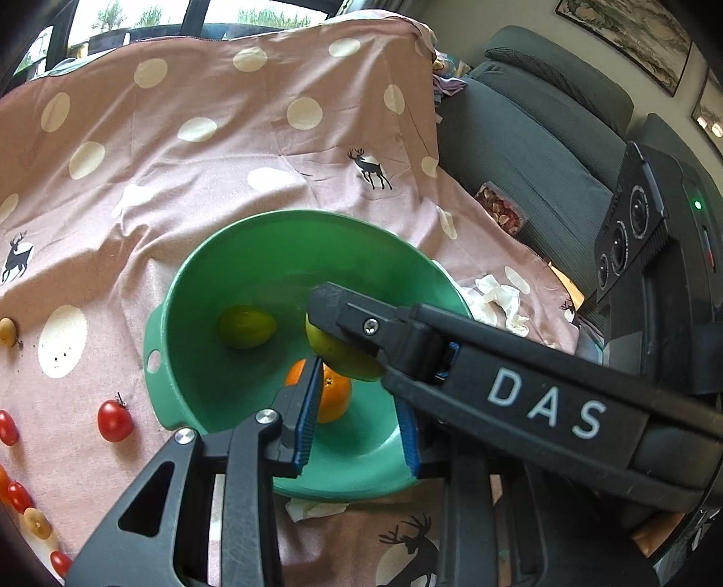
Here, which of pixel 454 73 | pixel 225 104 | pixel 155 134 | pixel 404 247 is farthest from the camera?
pixel 454 73

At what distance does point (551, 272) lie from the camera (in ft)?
1.56

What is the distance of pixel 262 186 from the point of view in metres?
0.33

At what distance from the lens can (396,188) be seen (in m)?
0.48

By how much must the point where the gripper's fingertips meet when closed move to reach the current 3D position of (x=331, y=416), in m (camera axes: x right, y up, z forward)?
(-0.019, -0.043, 0.035)

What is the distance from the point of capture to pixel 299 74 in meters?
0.40

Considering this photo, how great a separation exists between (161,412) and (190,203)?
26.1 centimetres

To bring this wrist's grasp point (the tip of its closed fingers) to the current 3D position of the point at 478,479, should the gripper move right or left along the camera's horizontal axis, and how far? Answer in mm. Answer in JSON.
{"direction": "right", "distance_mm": 29}

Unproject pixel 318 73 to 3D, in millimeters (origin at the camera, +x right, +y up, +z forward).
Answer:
(-84, 425, 400)

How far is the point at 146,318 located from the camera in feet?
0.52

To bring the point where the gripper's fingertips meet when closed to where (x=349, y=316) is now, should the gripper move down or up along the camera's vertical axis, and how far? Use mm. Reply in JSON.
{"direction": "up", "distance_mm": 28}

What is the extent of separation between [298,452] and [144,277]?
193 millimetres

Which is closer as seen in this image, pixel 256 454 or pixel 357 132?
pixel 256 454

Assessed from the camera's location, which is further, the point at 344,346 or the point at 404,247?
the point at 404,247

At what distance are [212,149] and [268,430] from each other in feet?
1.39

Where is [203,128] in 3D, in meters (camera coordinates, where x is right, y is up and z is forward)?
(-0.255, 0.268, 0.331)

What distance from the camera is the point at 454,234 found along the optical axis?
47.3 centimetres

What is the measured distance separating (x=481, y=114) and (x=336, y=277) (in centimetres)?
64.7

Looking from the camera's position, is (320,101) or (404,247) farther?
(320,101)

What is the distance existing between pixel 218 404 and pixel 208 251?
98 mm

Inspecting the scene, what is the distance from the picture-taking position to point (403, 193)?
0.47 m

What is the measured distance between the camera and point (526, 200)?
51.5 centimetres

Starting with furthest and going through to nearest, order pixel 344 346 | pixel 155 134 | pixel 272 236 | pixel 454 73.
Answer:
pixel 454 73, pixel 155 134, pixel 272 236, pixel 344 346

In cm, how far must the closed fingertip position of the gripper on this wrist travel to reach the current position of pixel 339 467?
8.5

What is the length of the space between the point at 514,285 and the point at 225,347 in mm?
474

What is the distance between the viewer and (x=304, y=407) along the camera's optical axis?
86 millimetres

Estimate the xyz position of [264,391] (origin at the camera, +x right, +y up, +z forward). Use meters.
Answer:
(-0.069, -0.068, 0.180)
